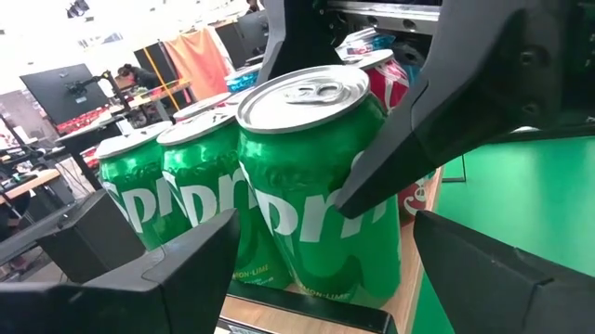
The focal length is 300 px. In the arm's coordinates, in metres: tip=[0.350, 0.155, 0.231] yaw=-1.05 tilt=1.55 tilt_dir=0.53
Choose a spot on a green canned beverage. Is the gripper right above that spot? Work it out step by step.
Green canned beverage: at (311, 186)
Where the gripper would land: below the image
Gap right in the image: about -0.002 m
Gap up in the image: about 0.010 m
Image right, in the arm's axes = (cos(yaw), sin(yaw)) = (cos(-1.05), sin(-1.05)) = (0.498, -0.867)
Image up, in the arm's axes = (-sin(yaw), cos(yaw)) = (0.867, 0.498)
Move = gap right * image right + gap up * image up = -0.002 * (0.498, -0.867) + 0.010 * (0.867, 0.498) = (0.008, 0.007) m
Target = tip + move = (0.350, 0.155) + (0.008, 0.007) = (0.358, 0.162) m
Length of the move = sqrt(0.008^2 + 0.007^2) = 0.011 m
Lined up (within 0.02 m)? 0.011 < 0.02, so yes
